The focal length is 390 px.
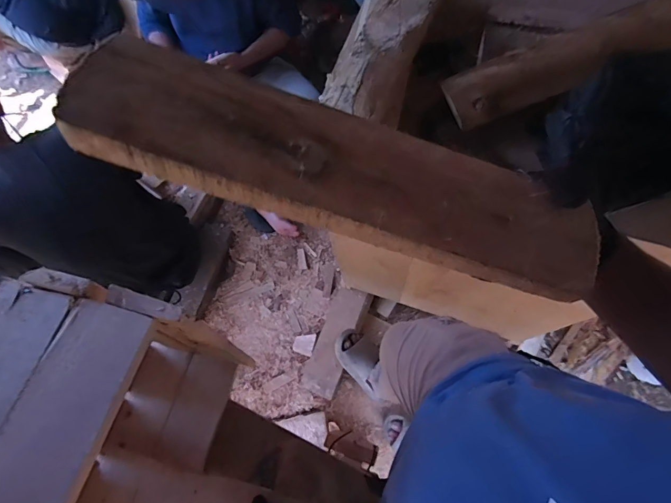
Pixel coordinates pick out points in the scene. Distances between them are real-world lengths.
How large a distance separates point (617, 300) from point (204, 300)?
4.424ft

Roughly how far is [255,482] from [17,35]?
6.495 feet

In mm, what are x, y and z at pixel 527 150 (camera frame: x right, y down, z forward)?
(285, -150, 571)

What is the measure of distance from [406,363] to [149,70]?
666mm

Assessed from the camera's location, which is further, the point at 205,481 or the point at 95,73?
the point at 205,481

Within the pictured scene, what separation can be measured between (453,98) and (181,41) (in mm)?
1372

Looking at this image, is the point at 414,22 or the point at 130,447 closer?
the point at 414,22

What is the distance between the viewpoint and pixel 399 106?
563mm

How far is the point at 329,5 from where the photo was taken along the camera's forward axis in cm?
198.3

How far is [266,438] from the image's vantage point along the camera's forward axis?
28.33 inches

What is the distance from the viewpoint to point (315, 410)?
51.55 inches

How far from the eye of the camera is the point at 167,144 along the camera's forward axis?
25.5 cm

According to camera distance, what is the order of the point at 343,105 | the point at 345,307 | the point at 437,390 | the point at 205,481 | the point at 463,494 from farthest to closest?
1. the point at 345,307
2. the point at 205,481
3. the point at 437,390
4. the point at 343,105
5. the point at 463,494

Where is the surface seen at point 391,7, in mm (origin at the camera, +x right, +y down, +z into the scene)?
(86, -375, 591)

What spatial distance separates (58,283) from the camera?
1.439 feet

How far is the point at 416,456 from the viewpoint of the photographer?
1.493 ft

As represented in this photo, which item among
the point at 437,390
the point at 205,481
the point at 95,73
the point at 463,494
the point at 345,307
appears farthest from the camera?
the point at 345,307

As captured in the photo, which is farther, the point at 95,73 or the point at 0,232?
the point at 0,232

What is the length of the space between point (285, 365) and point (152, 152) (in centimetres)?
122.9

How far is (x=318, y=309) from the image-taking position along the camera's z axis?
145.8 cm

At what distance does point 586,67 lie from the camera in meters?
0.555

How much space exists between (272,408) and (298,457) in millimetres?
697

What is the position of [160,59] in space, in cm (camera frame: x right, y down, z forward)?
(-12.4, -13.6, 27.7)
